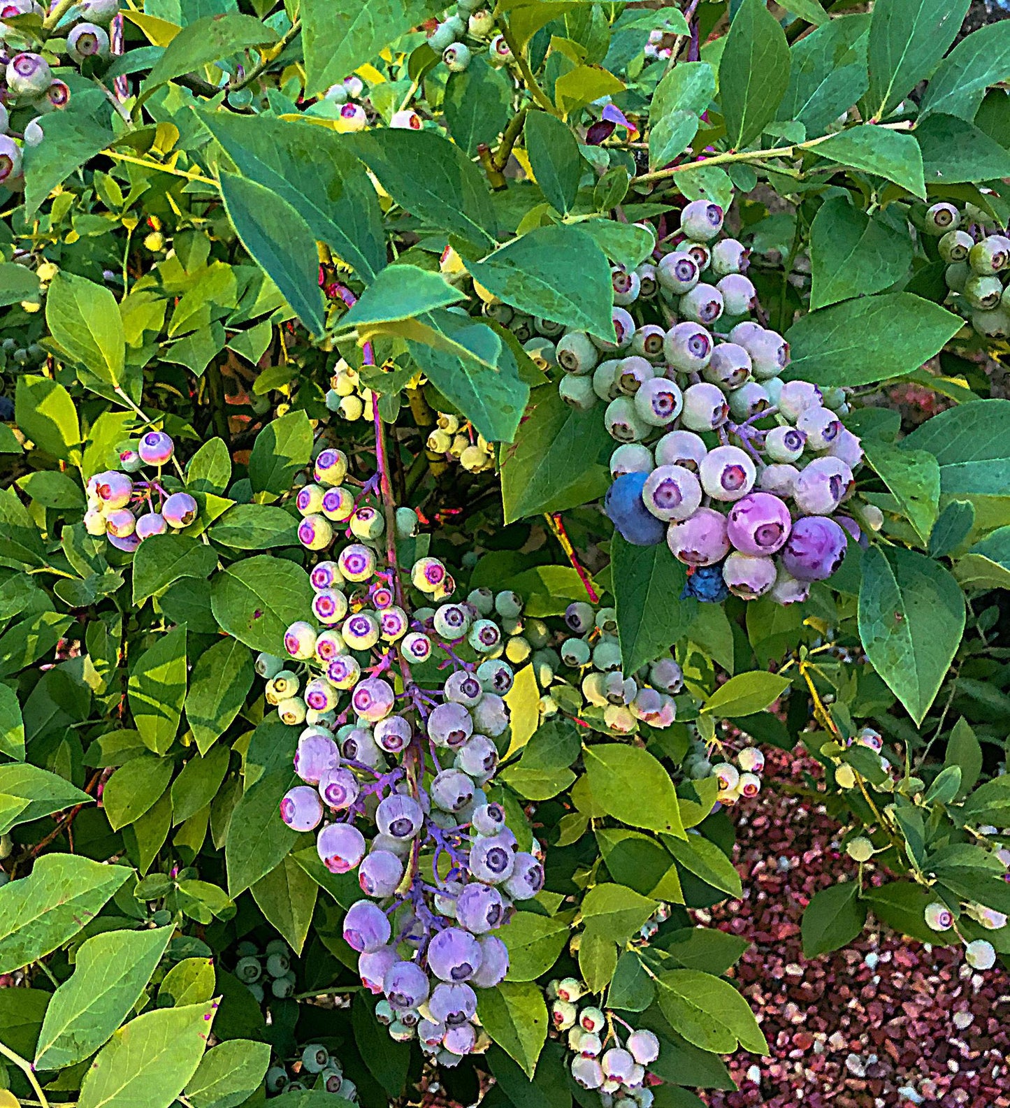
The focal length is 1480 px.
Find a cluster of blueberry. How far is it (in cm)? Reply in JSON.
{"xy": [407, 772], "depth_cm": 38.6}
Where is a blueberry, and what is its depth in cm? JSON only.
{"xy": [632, 511], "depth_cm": 32.5}
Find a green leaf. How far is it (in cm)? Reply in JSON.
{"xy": [308, 181], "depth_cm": 28.7}
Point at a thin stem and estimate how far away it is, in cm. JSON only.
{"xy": [746, 155], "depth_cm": 37.5}
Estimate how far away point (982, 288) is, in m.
0.426
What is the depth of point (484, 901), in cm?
36.2
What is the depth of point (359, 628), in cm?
38.2
